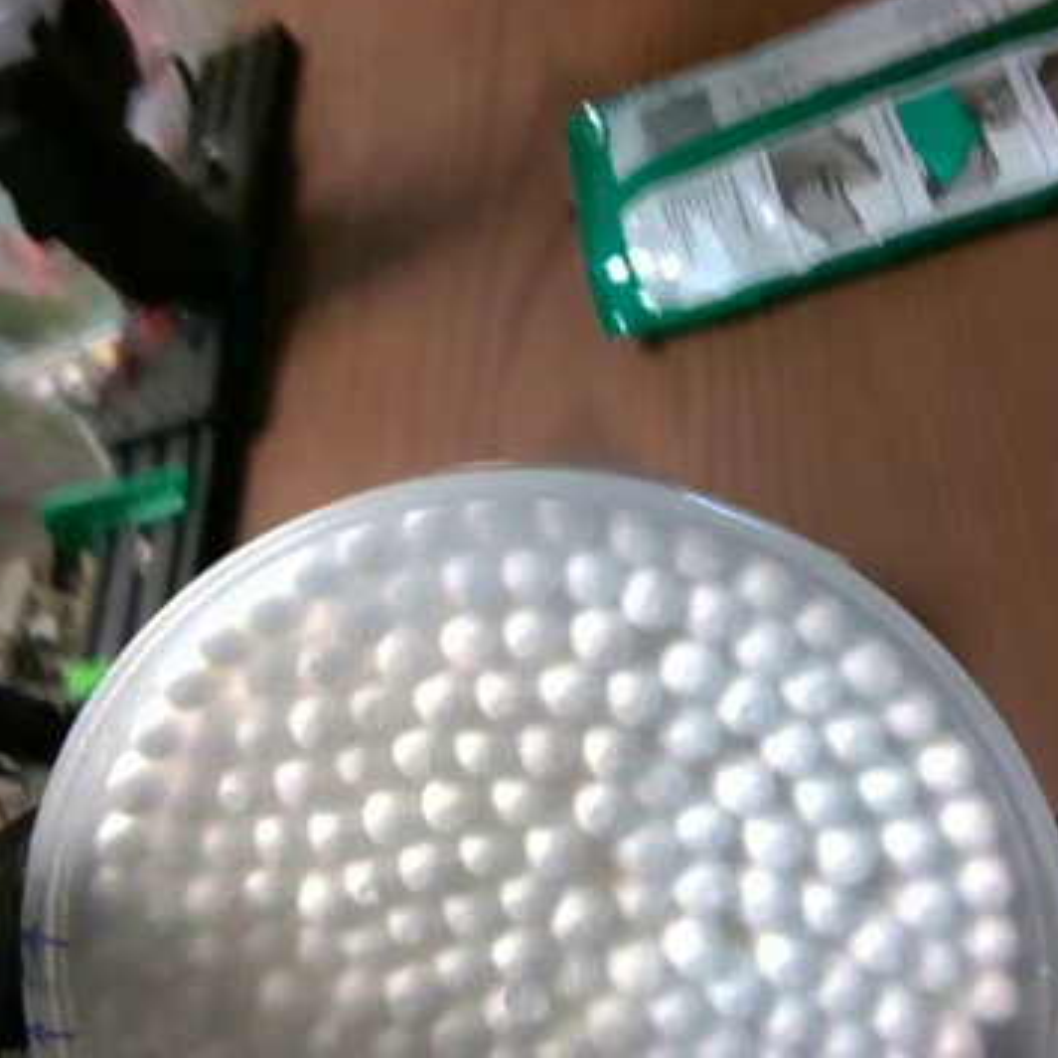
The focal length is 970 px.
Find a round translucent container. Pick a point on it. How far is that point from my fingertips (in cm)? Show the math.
Where the fingertips would meet: at (510, 872), depth ≈ 9.5 cm
Round translucent container: at (537, 779), depth ≈ 7.3 cm
Forward = object depth − fingertip depth = 7.3 − 9.5 = -2.2 cm
Right of the fingertips ≈ 0.2 cm
Down from the fingertips ≈ -1.5 cm
Total distance = √(forward² + right² + down²) = √((-2.2)² + 0.2² + (-1.5)²) = 2.7 cm
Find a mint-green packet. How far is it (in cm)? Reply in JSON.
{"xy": [976, 102], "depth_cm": 34.4}
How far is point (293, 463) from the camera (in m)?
0.437
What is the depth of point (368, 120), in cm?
53.3
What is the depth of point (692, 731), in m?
0.070
